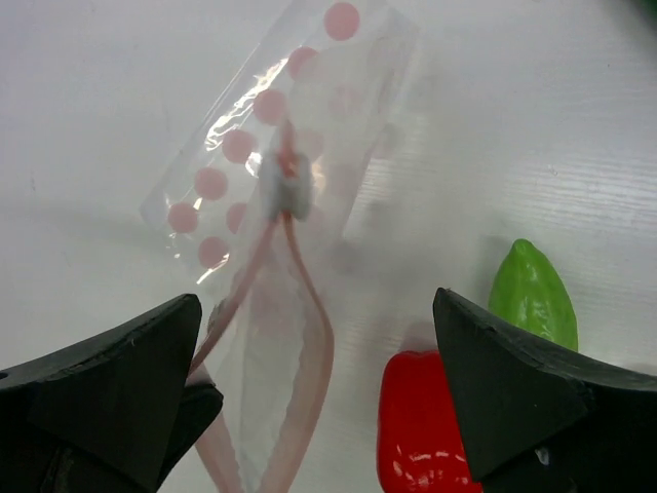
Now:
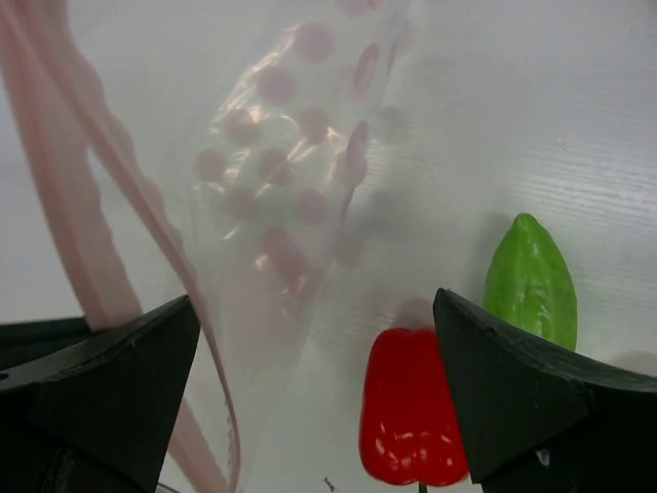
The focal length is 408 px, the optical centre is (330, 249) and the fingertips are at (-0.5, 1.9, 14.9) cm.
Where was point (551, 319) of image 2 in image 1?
[552, 338]
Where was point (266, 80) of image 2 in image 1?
[261, 103]
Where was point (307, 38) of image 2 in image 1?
[299, 62]
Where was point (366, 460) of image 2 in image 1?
[385, 482]
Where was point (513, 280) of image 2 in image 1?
[515, 302]
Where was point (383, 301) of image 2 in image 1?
[390, 325]
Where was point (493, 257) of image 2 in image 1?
[494, 280]
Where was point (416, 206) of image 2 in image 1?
[418, 229]
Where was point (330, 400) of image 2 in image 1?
[345, 423]
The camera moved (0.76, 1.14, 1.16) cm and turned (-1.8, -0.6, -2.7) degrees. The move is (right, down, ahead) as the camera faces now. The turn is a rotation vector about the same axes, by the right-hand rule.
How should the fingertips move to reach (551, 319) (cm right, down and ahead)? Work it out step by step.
Same point in image 1: (552, 338)
Lens distortion: small
Without the rotation = (552, 338) rotated by (1.8, 0.6, 2.7) degrees = (552, 336)
Disparity in y = 336 - 319 = 17 px
Pixels from centre = 336 - 249 = 87 px
Depth = (focal length × move down - pixels from centre × move ahead) / disparity = (408 × 1.14 - 87 × 1.16) / 17 = (465.12 - 100.92) / 17 = 364.2 / 17 = 21.4 cm
Right of the camera = (x - centre x) × depth / focal length = (551 - 330) × 21.4 / 408 = 11.6 cm
Down from the camera = (y - centre y) × depth / focal length = (319 - 249) × 21.4 / 408 = 3.7 cm
Offset = (right, down, depth) - fingertips = (11.6, 3.7, 21.4) - (-0.5, 1.9, 14.9) = (12.1, 1.8, 6.5) cm
Would the fingertips close on that exact spot? no
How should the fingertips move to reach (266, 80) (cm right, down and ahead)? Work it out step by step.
Same point in image 1: (261, 103)
Lens distortion: small
Without the rotation = (261, 103) rotated by (1.8, 0.6, 2.7) degrees = (272, 86)
Disparity in x = 272 - 266 = 6 px, too small to triangulate
Depth by eye ≈ 29.3 cm
Right of the camera = (x - centre x) × depth / focal length = (266 - 330) × 29.3 / 408 = -4.6 cm
Down from the camera = (y - centre y) × depth / focal length = (80 - 249) × 29.3 / 408 = -12.1 cm
Offset = (right, down, depth) - fingertips = (-4.6, -12.1, 29.3) - (-0.5, 1.9, 14.9) = (-4.1, -14.0, 14.4) cm
Would the fingertips close on that exact spot? no
